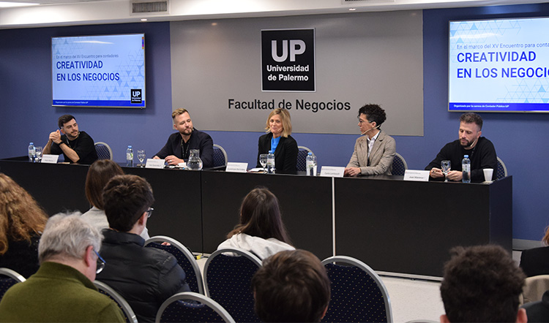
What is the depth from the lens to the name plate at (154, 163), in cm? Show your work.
Edges: (145, 163), (164, 164)
True size across the line of sight ≈ 18.5 cm
Apparent size = √((164 − 145)² + (164 − 163)²) = 19 px
Focal length ≈ 590 px
Depth = focal length × true size ÷ apparent size = 590 × 18.5 ÷ 19 = 574.5 cm
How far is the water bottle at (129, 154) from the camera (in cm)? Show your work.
Edges: (129, 145), (130, 166)
True size across the line of sight ≈ 21.6 cm
Apparent size = √((130 − 129)² + (166 − 145)²) = 21 px
Depth = focal length × true size ÷ apparent size = 590 × 21.6 ÷ 21 = 606.9 cm
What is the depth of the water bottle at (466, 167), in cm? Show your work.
Edges: (466, 154), (466, 182)
True size across the line of sight ≈ 21.5 cm
Apparent size = 182 − 154 = 28 px
Depth = focal length × true size ÷ apparent size = 590 × 21.5 ÷ 28 = 453.0 cm
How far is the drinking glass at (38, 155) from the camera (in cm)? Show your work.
Edges: (39, 146), (38, 162)
True size across the line of sight ≈ 17.4 cm
Apparent size = √((39 − 38)² + (162 − 146)²) = 16 px
Depth = focal length × true size ÷ apparent size = 590 × 17.4 ÷ 16 = 641.6 cm
